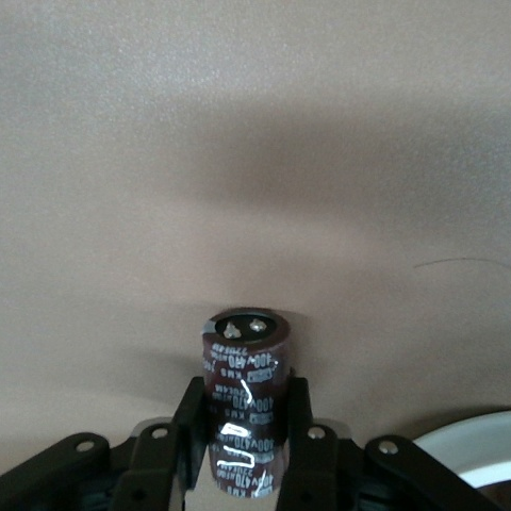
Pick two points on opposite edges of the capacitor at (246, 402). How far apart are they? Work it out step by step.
Actual span ≈ 2.7 cm
Opposite edges: (208, 404), (286, 400)
Apparent span = √((286 − 208)² + (404 − 400)²) = 78 px
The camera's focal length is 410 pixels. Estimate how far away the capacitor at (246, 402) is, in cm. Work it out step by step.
Depth = focal length × actual span ÷ apparent span = 410 × 2.7 ÷ 78 = 14.2 cm
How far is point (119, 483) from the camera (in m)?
0.090
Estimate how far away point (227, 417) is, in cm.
13.7
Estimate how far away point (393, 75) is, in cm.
12.6
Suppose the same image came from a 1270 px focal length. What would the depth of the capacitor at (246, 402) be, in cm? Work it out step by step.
Depth = focal length × actual span ÷ apparent span = 1270 × 2.7 ÷ 78 = 44.0 cm
